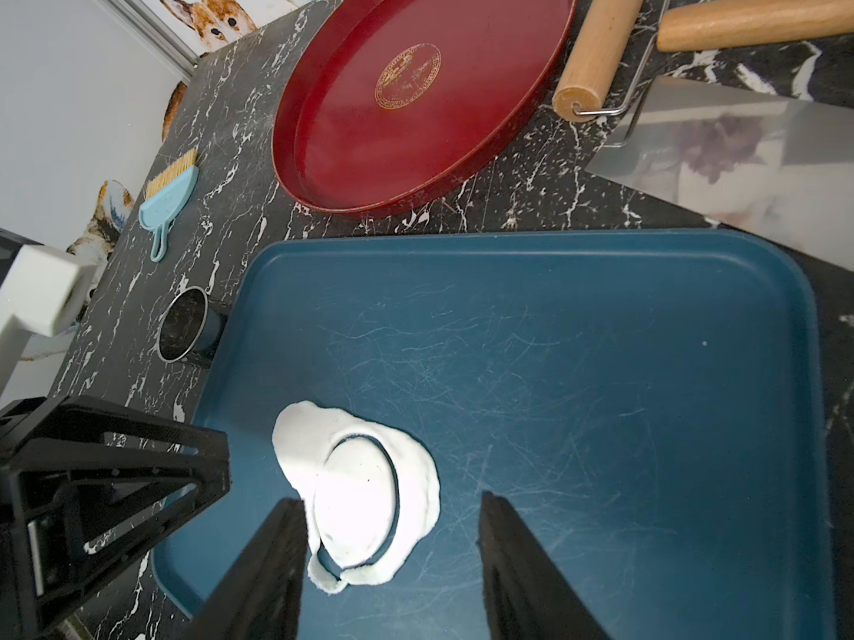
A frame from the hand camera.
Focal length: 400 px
Q1. After turning the image 90 degrees counterclockwise, is the dough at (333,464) below or above the metal cup?
a) below
b) above
A1. b)

Q2. Raising the minimum range of a depth filter until one of the rolling pin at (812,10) or the metal cup is dropped, which goes first?
a) the rolling pin
b) the metal cup
A2. a)

Q3. If you walked around to the far side and faced the camera, would the rolling pin be on your right or left relative to the dough?
a) right
b) left
A3. b)

Q4. If a laser pointer's dot moved from the rolling pin to the metal cup on a screen displaying this picture, would it travel left or right?
a) right
b) left
A4. b)

Q5. Would the dough need a longer hook than the metal cup to pull it in to the camera?
a) no
b) yes
A5. a)

